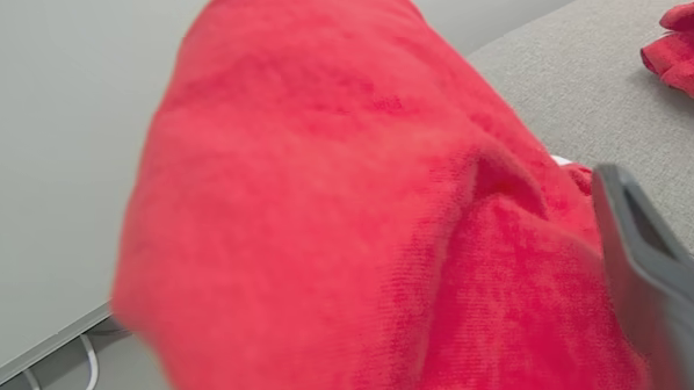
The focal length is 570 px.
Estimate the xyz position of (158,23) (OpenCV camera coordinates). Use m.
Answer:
(-0.188, -0.177, 0.636)

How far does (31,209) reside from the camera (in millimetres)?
651

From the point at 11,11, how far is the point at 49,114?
10.2 centimetres

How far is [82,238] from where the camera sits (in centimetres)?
70.0

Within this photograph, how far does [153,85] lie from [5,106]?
0.425ft

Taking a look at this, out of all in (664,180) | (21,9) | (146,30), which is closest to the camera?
(664,180)

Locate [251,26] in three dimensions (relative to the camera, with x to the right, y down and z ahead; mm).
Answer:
(-17, -31, 109)

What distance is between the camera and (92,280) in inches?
28.82

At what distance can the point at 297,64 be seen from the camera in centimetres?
10.2

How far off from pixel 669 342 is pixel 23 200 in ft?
2.20

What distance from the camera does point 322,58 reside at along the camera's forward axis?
10.1 centimetres

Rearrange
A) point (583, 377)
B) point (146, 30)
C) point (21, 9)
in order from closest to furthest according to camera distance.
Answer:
point (583, 377) → point (21, 9) → point (146, 30)

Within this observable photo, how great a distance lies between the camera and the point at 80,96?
24.65 inches

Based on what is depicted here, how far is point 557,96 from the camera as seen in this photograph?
466 millimetres

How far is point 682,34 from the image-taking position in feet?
1.35

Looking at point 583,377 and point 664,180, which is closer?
point 583,377

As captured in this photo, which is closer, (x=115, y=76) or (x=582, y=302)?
(x=582, y=302)

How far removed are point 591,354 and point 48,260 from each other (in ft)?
2.26

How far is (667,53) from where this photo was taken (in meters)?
0.41

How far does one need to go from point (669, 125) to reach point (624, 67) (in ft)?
0.31

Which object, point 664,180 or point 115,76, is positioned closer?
point 664,180

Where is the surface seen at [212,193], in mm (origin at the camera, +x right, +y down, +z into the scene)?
(-19, 0, 92)

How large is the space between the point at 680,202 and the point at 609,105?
117 mm
